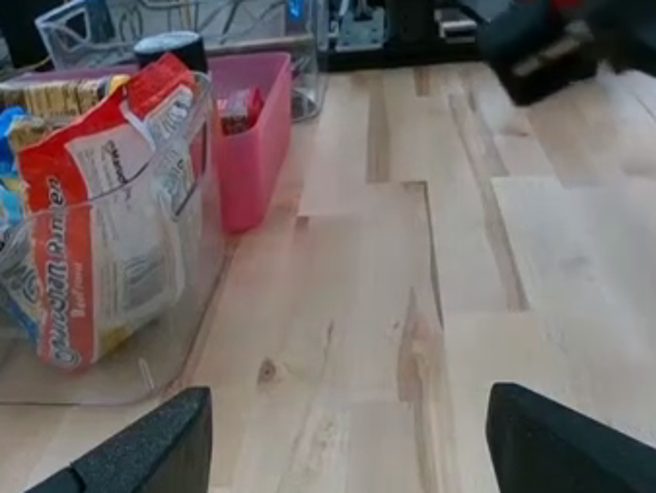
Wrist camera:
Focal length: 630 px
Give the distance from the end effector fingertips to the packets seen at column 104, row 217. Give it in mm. 178
